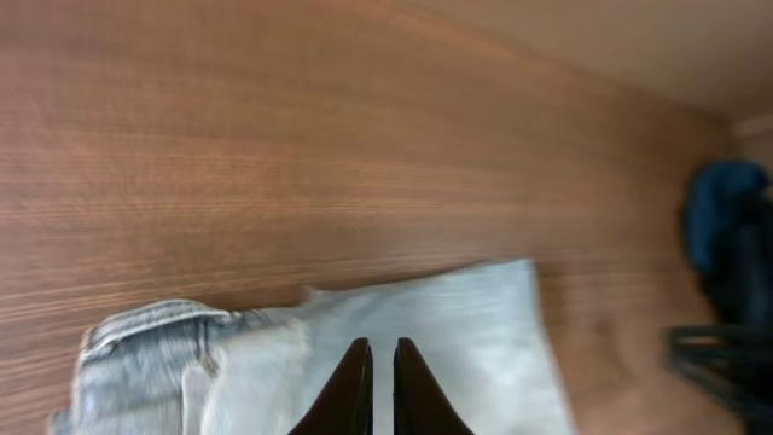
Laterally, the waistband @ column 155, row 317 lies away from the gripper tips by 10.6 centimeters left.
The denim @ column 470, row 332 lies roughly 19.3 centimeters from the fingertips.
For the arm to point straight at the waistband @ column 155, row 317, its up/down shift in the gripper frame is 4.7 centimeters down.
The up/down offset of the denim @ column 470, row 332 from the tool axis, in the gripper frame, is 11.9 centimeters down.
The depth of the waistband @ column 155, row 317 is 17.9 centimeters.
